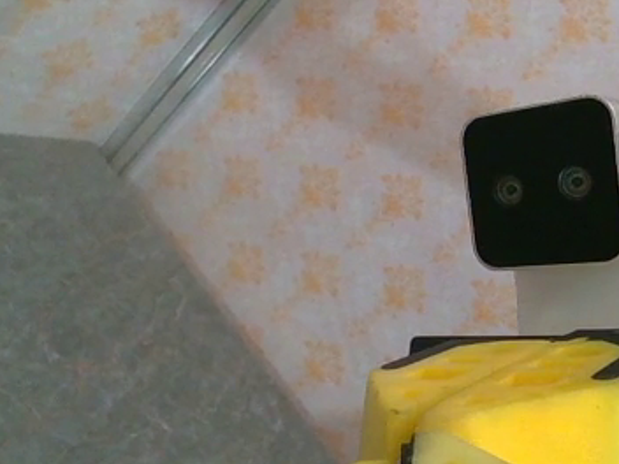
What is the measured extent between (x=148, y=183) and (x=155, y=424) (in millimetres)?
353

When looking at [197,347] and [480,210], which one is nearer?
[480,210]

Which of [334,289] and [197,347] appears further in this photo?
[334,289]

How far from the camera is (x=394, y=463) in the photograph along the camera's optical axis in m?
0.09

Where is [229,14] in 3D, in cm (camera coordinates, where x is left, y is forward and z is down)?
(8.4, 75.3, -23.3)

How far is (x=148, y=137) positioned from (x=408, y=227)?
323 millimetres

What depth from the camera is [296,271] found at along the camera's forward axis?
0.76 meters

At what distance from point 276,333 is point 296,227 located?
0.393 ft

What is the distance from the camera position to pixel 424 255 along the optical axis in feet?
2.28

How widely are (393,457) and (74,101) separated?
714 millimetres

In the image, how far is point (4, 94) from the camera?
0.67m

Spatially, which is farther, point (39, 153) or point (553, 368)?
point (39, 153)

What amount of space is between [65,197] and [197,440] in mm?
275

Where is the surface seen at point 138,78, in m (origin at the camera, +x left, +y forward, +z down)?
(0.183, 0.775, -0.167)

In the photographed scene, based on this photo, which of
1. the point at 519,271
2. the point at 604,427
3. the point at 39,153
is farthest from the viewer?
the point at 39,153

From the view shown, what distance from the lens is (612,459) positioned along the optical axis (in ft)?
0.32

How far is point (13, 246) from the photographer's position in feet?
1.99

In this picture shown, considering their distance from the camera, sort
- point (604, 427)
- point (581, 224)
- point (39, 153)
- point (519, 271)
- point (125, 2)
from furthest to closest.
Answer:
point (39, 153) > point (125, 2) > point (519, 271) > point (581, 224) > point (604, 427)

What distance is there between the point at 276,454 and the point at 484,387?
0.56 m

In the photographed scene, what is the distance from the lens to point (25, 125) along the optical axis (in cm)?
72.3

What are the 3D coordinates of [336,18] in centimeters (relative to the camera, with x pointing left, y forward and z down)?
(-3.0, 72.3, -22.4)

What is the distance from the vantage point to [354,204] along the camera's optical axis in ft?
2.38

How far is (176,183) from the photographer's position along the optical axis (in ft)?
2.71
